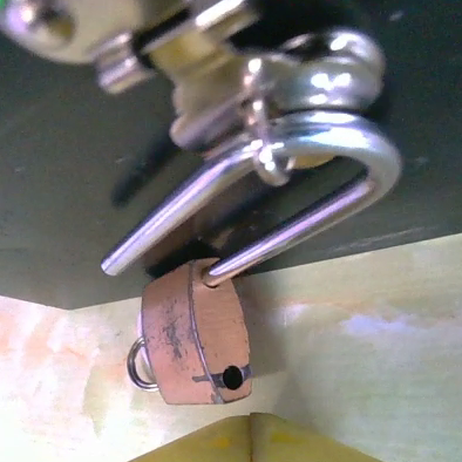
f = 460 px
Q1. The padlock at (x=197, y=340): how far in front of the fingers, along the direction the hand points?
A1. I'd say 0.6 cm.

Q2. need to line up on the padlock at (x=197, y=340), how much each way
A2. Correction is 1.1 cm left and 2.0 cm up.

